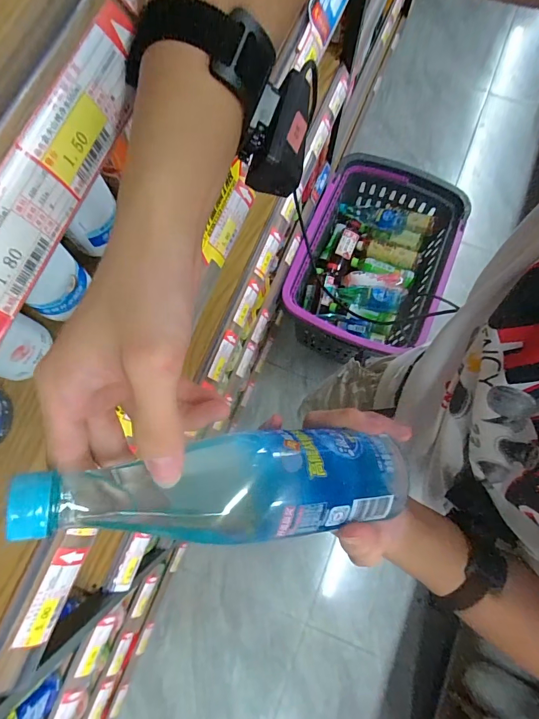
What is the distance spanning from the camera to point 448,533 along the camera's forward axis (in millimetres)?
344

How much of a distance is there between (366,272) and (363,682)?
136.2cm

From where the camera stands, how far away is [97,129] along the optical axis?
207 millimetres

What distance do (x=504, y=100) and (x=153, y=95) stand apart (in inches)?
88.11

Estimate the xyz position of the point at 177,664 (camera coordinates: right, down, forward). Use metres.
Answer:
(-0.307, 1.020, 1.331)

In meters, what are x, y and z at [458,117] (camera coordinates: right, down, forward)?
(0.880, -1.123, 1.848)

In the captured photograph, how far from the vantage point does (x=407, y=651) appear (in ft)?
4.361

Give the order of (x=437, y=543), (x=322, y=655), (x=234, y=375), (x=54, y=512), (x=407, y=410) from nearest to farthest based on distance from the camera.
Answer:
1. (x=54, y=512)
2. (x=437, y=543)
3. (x=407, y=410)
4. (x=234, y=375)
5. (x=322, y=655)

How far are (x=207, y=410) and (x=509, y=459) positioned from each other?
0.239 m

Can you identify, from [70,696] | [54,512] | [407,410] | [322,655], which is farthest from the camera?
[322,655]

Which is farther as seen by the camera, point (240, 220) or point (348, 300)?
point (348, 300)

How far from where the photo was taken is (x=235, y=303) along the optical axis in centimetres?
77.9

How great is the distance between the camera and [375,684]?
132.8 centimetres

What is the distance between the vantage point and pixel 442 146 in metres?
1.932

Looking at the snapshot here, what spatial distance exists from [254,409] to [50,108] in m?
1.334

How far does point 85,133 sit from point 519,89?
227.3 cm

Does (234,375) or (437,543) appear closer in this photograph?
(437,543)

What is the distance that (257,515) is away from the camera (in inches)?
8.84

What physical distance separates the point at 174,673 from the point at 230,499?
1499 millimetres

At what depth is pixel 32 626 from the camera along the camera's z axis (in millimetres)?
389

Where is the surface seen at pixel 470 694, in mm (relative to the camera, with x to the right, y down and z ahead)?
(581, 969, 1150)

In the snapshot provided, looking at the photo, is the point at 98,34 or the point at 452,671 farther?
the point at 452,671

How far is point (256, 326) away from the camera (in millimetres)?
1102
